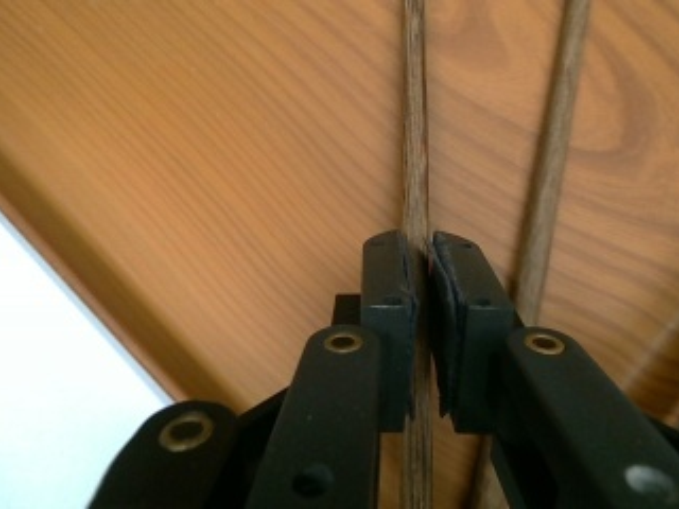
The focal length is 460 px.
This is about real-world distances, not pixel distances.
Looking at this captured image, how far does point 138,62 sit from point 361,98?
0.207 ft

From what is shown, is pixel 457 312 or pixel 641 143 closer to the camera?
pixel 457 312

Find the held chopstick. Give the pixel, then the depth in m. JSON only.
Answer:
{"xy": [414, 128], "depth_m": 0.123}

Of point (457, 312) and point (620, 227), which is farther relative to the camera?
point (620, 227)

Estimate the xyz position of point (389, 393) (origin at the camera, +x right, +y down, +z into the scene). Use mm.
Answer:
(8, 23, 77)

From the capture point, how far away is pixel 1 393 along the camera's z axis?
0.120 meters

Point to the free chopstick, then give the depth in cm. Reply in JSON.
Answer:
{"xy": [563, 136], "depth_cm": 12.0}

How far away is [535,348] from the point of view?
0.067 m

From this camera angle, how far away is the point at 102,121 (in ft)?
0.427

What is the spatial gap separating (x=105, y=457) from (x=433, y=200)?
4.05 inches

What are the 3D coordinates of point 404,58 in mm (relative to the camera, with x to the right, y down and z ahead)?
(18, -55, 128)

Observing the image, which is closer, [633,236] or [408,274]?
[408,274]

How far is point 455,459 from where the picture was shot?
9.3 cm

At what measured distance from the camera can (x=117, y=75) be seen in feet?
0.434

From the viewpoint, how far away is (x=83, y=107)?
131 mm

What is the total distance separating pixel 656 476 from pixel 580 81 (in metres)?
0.111

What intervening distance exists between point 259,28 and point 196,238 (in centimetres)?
6.3

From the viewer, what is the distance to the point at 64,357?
121 millimetres

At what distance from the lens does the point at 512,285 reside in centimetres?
11.4
